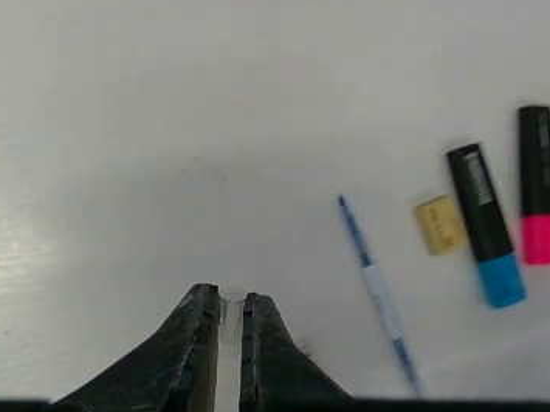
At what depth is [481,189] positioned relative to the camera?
38.5 cm

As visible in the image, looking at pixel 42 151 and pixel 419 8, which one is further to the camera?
pixel 419 8

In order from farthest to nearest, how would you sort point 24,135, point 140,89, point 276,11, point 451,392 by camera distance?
point 451,392
point 276,11
point 140,89
point 24,135

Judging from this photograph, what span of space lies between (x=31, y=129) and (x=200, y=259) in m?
0.113

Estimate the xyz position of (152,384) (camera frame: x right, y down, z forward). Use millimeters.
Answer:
(-17, 26, 85)

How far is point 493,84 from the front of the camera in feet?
1.341

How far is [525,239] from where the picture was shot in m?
0.404

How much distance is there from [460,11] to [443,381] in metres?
0.239

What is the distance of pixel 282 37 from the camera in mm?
363

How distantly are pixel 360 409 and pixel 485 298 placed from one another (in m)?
0.391

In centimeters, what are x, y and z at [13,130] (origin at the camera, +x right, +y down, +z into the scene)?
(-13.6, -3.9, 31.2)

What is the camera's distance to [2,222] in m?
0.308

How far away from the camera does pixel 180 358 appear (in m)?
0.096

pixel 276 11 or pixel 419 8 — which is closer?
pixel 276 11

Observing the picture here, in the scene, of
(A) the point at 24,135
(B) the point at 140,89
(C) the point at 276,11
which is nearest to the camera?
(A) the point at 24,135

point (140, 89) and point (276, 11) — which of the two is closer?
point (140, 89)

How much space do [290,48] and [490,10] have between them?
0.146 metres

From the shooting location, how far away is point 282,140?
0.360m

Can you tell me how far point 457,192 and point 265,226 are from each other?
0.127 m

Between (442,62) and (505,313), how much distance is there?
6.66 inches

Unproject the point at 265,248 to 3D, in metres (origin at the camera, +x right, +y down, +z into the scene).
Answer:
(-0.006, 0.025, 0.353)

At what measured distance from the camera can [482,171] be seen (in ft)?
1.272

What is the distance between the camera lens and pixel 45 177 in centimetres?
31.6
